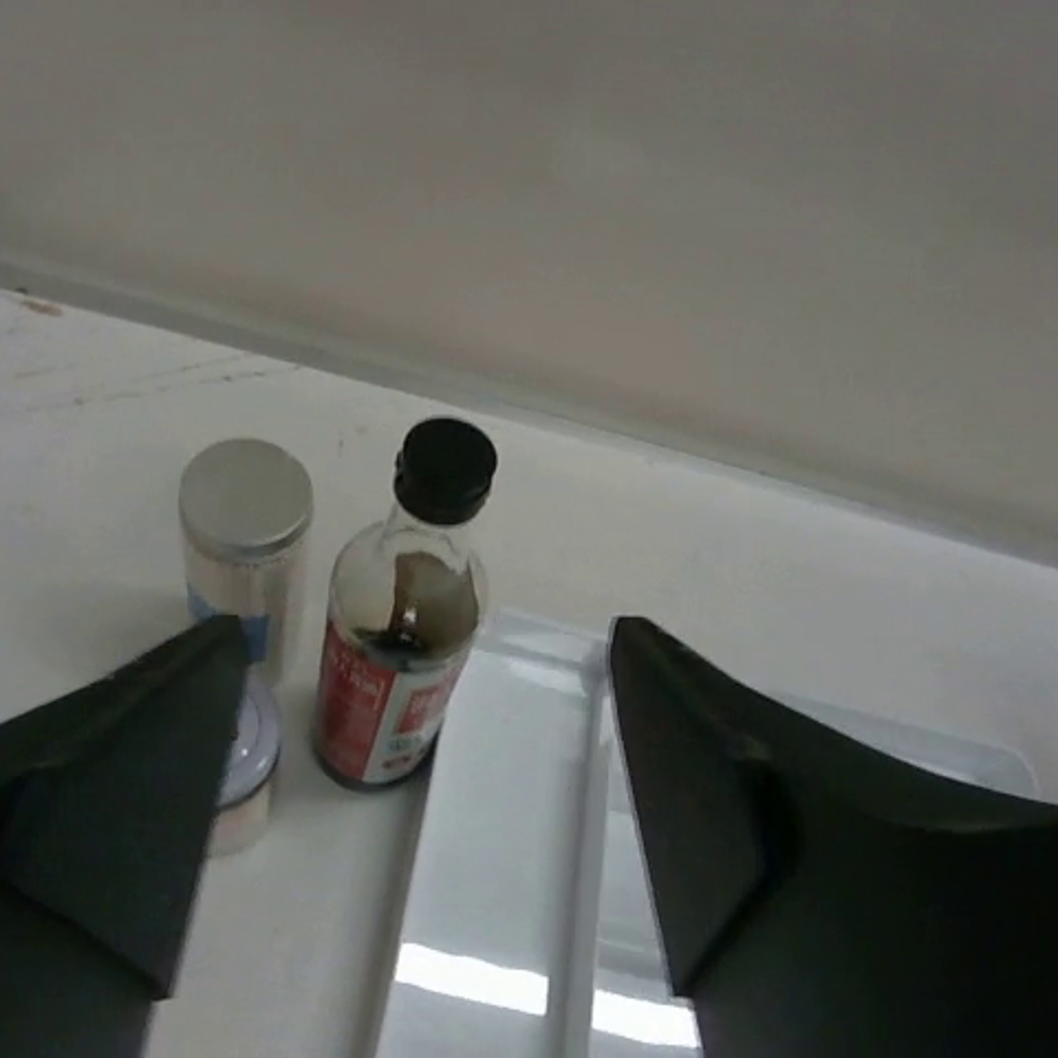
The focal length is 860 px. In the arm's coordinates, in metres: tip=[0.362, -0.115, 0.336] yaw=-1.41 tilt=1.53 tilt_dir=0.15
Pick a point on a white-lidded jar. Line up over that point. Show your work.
White-lidded jar: at (243, 490)
Where the gripper would land: (289, 979)
Error right in the picture ≈ -0.048 m
Error up in the picture ≈ 0.166 m
Picture right, in the arm's axes = (cos(yaw), sin(yaw)) = (cos(-1.41), sin(-1.41)) = (0.160, -0.987)
Picture up, in the arm's axes = (-sin(yaw), cos(yaw)) = (0.987, 0.160)
Move = error right * picture right + error up * picture up = -0.048 * (0.160, -0.987) + 0.166 * (0.987, 0.160) = (0.156, 0.074) m
New position = tip + move = (0.362, -0.115) + (0.156, 0.074) = (0.518, -0.041) m
Length of the move = sqrt(0.156^2 + 0.074^2) = 0.173 m
Lined up before the move (within 0.02 m)? 0.173 >= 0.02, so no
